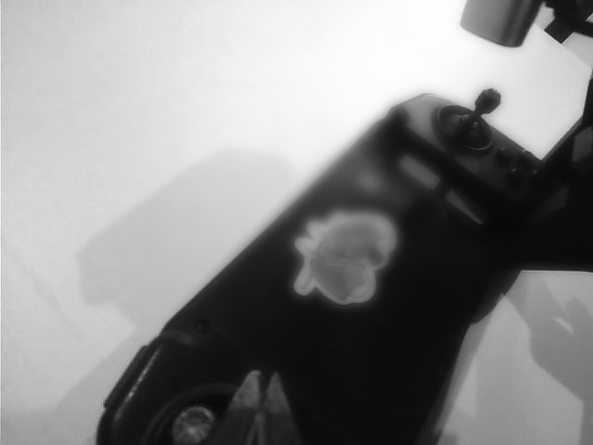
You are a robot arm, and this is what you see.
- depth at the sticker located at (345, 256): 0.151 m.
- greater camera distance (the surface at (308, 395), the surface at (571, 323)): The surface at (571, 323).
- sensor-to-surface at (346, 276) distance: 0.147 m.
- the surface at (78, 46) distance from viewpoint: 0.194 m.
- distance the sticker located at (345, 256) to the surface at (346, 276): 0.008 m.
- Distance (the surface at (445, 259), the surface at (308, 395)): 0.079 m.
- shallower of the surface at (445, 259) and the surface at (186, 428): The surface at (186, 428).
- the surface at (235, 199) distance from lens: 0.185 m.
